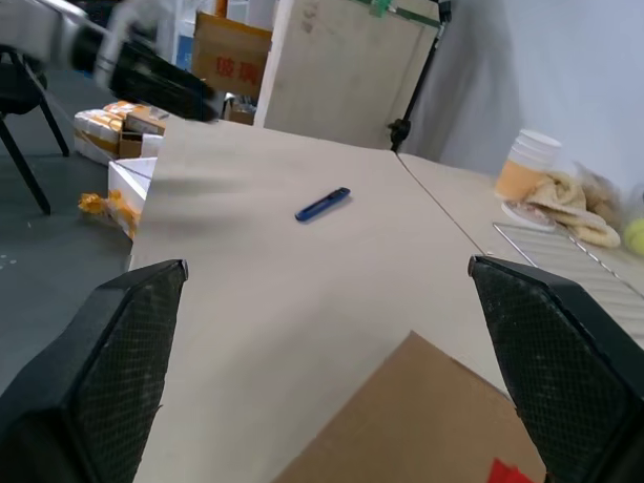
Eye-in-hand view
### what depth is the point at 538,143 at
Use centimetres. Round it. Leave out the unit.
70

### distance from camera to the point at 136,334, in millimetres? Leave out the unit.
73

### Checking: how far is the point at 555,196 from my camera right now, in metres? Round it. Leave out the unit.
0.73

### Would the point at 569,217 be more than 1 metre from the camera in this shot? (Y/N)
N

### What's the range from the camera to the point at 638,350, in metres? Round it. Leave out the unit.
0.06

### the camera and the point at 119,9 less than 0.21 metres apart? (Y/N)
N

